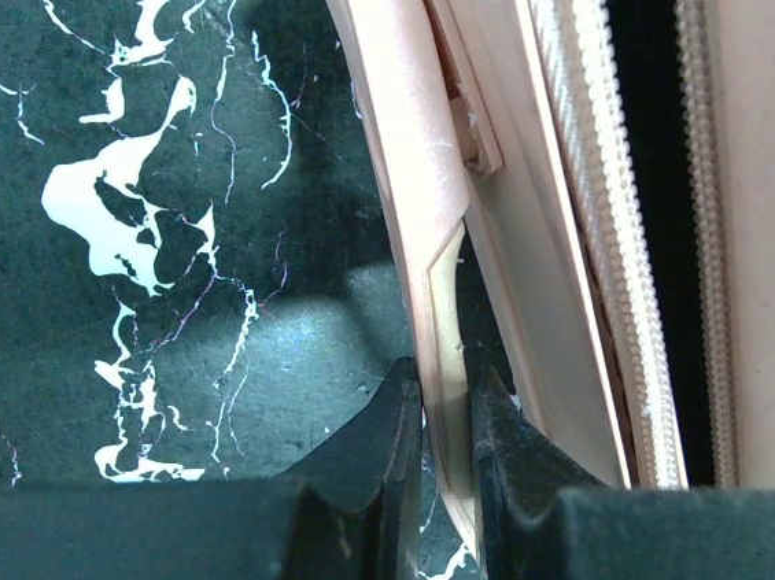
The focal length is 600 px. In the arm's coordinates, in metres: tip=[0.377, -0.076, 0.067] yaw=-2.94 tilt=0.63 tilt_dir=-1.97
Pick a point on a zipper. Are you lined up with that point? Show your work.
Zipper: at (627, 276)
Spot straight below the gripper: (389, 302)
Gap right in the picture ~ 0.023 m
Gap up in the picture ~ 0.033 m
Picture right, in the arm's axes = (cos(yaw), sin(yaw)) = (cos(-2.94), sin(-2.94)) = (-0.980, -0.200)
Picture up, in the arm's axes = (-sin(yaw), cos(yaw)) = (0.200, -0.980)
Move = gap right * picture right + gap up * picture up = 0.023 * (-0.980, -0.200) + 0.033 * (0.200, -0.980) = (-0.016, -0.037) m
Target = tip + move = (0.377, -0.076) + (-0.016, -0.037) = (0.361, -0.113) m
Length of the move = sqrt((-0.016)**2 + (-0.037)**2) = 0.040 m
Lined up (within 0.02 m)? 0.040 >= 0.02, so no
